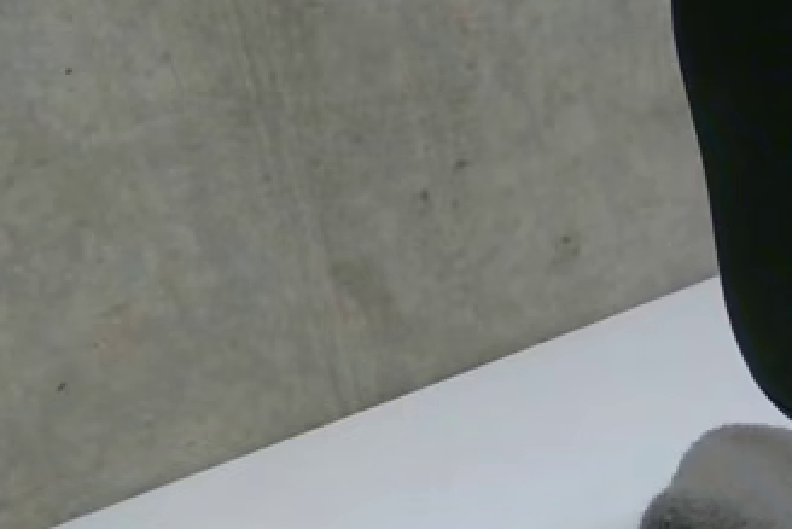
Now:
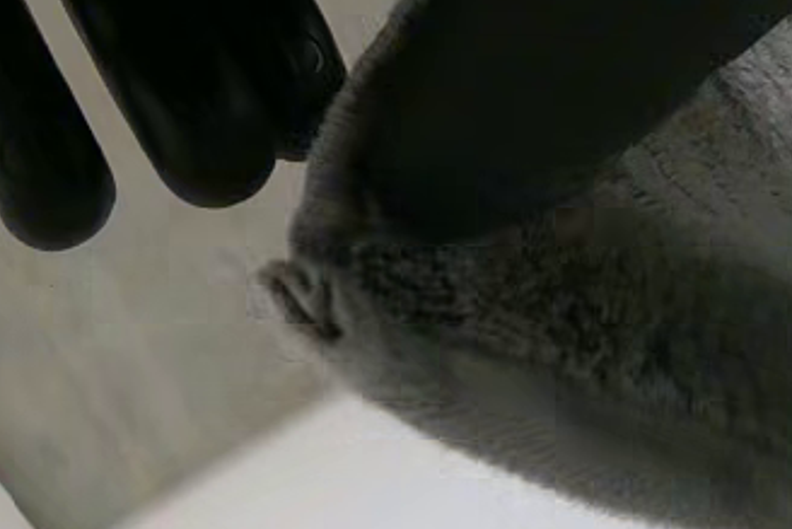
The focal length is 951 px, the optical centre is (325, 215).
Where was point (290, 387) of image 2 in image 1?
out of view
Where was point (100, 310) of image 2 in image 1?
out of view
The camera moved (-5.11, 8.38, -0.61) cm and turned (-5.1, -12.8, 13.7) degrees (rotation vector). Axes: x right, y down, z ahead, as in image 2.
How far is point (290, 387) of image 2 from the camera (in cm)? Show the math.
In image 1: out of view, so can't triangulate
Depth ≈ 75.2 cm
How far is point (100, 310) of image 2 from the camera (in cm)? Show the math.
In image 1: out of view, so can't triangulate
Depth ≈ 72.7 cm
